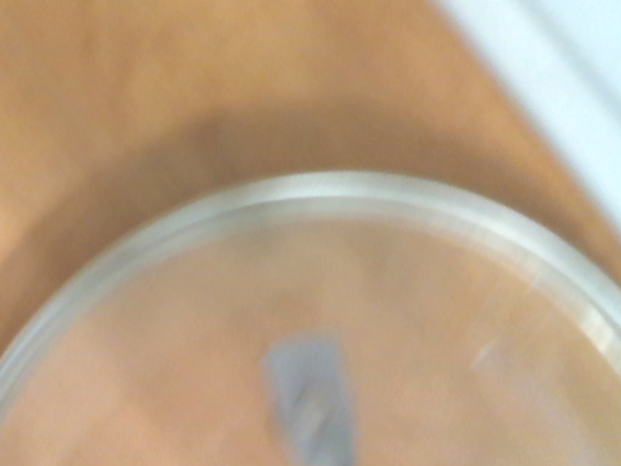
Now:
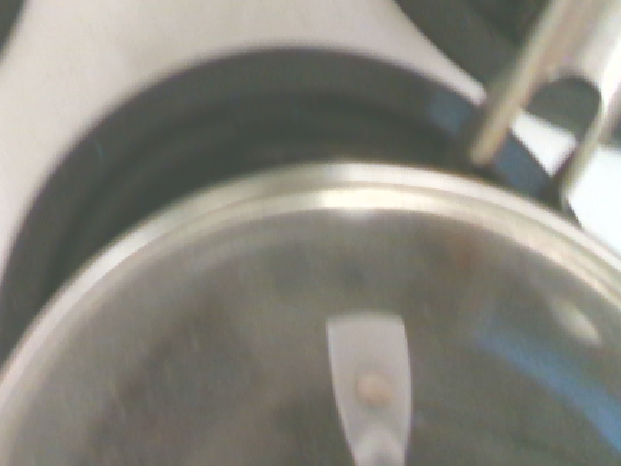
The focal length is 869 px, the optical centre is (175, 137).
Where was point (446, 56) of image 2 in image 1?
out of view
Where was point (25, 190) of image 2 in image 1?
out of view
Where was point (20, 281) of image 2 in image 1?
out of view
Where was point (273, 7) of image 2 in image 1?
out of view
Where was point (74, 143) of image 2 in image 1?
out of view
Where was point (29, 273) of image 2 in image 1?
out of view
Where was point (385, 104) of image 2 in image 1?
out of view
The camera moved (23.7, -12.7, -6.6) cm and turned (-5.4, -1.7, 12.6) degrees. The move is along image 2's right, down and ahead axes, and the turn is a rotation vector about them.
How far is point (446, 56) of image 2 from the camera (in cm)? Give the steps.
Same point in image 1: out of view, so can't triangulate
Depth: about 27.5 cm
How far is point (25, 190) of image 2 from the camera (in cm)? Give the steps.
Same point in image 1: out of view, so can't triangulate
Depth: about 27.4 cm
